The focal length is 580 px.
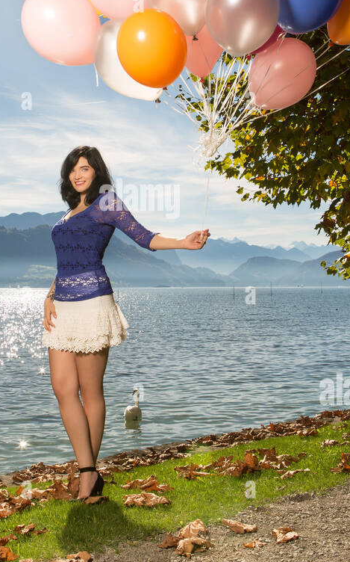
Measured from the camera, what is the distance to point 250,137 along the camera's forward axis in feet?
34.6

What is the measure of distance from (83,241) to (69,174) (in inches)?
26.6

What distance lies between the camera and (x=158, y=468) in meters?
7.94

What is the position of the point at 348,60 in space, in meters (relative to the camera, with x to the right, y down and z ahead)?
(2.23, -2.84, 7.43)

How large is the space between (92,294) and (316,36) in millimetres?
4885

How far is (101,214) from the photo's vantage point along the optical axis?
17.1 feet

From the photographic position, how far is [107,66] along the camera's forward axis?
4.59 m

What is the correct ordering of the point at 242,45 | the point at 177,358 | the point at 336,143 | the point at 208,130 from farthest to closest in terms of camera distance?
the point at 177,358 → the point at 336,143 → the point at 208,130 → the point at 242,45

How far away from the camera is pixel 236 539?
4.86 metres

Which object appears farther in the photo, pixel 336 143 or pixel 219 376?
pixel 219 376

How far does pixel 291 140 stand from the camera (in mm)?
8363

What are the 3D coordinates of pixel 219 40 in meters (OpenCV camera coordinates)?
(0.32, -1.77, 4.20)

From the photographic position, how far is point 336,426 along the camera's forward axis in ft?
34.8

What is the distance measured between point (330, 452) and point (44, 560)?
4724 millimetres

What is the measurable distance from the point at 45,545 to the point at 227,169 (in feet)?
29.3

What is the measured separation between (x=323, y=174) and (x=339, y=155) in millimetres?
379

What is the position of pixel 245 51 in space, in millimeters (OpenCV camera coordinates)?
(518, -1699, 4227)

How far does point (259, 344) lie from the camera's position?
143 feet

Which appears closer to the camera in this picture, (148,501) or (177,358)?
(148,501)

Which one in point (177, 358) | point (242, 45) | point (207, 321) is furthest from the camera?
point (207, 321)

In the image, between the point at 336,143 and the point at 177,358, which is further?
the point at 177,358

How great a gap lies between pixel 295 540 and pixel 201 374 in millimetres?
21259

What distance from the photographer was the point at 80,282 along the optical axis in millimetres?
5261
